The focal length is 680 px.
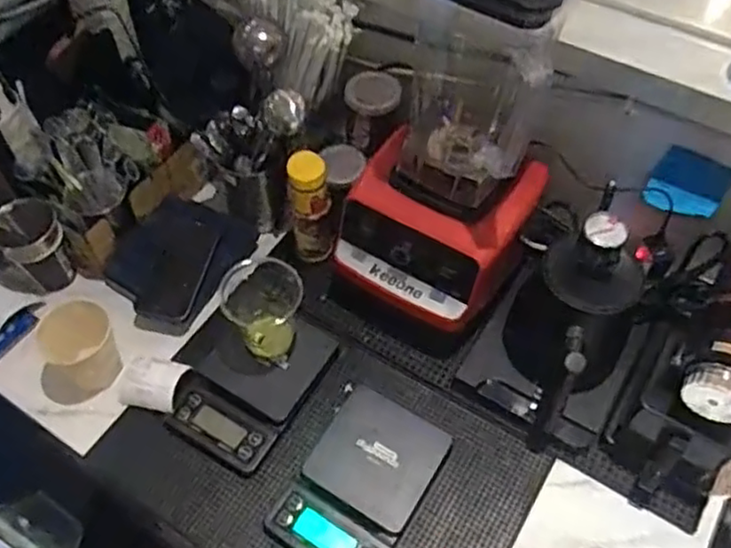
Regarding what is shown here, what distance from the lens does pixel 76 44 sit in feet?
2.62

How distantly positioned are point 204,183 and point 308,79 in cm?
22.5

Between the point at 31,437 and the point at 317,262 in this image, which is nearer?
the point at 317,262

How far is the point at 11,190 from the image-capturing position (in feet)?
2.74

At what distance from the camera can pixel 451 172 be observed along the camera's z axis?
72.9 cm

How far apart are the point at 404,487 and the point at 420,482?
0.061 ft

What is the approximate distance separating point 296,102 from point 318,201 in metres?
0.12

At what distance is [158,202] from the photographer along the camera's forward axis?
907 millimetres

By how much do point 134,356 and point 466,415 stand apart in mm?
404

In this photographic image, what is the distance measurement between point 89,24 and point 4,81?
119 millimetres

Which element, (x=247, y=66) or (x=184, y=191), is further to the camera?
(x=184, y=191)

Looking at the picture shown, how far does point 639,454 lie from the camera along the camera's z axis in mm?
749

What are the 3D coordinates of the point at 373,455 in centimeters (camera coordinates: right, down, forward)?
(0.8, 19.5, 73.3)

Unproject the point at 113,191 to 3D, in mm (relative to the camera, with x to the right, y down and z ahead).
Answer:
(-329, -107, 877)

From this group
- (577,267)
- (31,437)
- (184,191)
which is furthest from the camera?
(31,437)

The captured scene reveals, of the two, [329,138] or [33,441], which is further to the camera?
[33,441]

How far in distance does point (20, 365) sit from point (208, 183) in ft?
1.12

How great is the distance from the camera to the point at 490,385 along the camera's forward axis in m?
0.80

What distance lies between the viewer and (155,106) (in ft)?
3.00

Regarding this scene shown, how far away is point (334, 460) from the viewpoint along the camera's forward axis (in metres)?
0.73

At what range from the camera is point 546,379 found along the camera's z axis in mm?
782

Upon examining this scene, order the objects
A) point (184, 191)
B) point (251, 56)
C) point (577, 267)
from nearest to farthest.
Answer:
point (577, 267) → point (251, 56) → point (184, 191)

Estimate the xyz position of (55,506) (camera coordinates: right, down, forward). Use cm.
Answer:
(-52.4, 39.4, 112.8)
